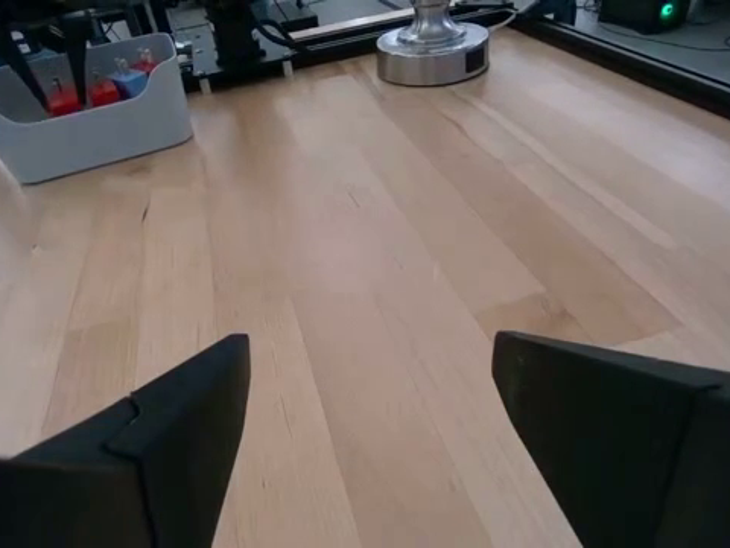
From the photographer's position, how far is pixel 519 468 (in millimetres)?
211

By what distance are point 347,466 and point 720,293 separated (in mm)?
220

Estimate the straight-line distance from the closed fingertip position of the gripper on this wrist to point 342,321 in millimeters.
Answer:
176

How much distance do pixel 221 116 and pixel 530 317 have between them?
1.367ft

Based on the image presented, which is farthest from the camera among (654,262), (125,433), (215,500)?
(654,262)

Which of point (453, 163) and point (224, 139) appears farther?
point (224, 139)

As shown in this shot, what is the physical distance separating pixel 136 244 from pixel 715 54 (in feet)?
11.092

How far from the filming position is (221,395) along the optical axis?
0.277 feet

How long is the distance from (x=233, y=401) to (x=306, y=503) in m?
0.134

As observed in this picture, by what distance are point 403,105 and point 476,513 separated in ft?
1.353

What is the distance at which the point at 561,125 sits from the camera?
444 mm

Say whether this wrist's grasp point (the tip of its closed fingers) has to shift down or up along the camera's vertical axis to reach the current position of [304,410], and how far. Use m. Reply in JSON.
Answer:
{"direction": "down", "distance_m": 0.048}

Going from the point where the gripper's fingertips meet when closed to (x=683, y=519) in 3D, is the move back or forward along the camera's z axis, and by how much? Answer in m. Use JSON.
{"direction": "back", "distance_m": 0.048}

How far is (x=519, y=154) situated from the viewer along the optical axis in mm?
413

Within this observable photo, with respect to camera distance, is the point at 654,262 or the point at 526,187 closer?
the point at 654,262

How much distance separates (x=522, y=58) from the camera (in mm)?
584

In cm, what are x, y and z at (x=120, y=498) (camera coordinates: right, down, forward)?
(-2.7, 2.5, 5.2)

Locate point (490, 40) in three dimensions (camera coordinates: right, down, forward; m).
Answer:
(0.160, -0.301, 0.646)

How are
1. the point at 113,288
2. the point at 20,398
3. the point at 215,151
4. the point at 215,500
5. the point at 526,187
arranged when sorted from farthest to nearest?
1. the point at 215,151
2. the point at 526,187
3. the point at 113,288
4. the point at 20,398
5. the point at 215,500

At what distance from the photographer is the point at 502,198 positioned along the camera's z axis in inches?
14.43

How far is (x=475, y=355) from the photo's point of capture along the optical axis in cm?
25.8

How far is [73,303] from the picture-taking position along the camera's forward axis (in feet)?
1.040

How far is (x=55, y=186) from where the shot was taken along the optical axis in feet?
1.487

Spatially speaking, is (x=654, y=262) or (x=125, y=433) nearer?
(x=125, y=433)

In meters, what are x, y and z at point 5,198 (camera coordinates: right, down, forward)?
(-0.342, -0.072, 0.445)

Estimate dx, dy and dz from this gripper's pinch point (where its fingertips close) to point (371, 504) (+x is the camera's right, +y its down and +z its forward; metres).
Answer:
(0.000, 0.076, 0.093)

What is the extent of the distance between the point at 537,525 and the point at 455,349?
0.092 metres
